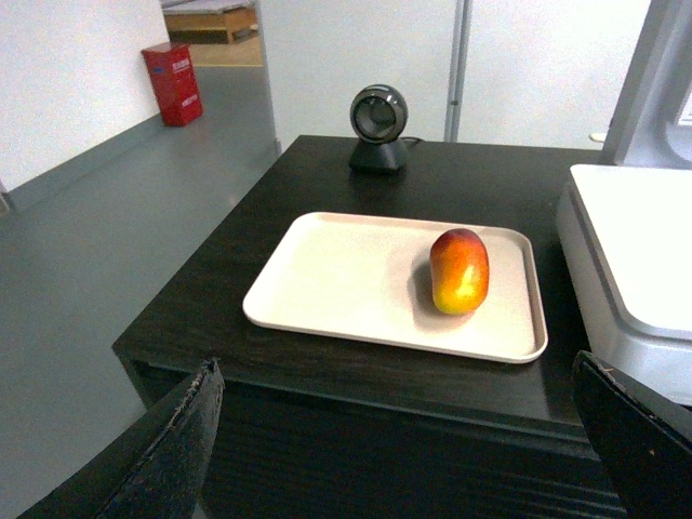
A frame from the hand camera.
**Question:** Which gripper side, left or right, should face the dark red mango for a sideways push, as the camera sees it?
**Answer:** right

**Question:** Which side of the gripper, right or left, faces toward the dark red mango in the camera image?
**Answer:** right

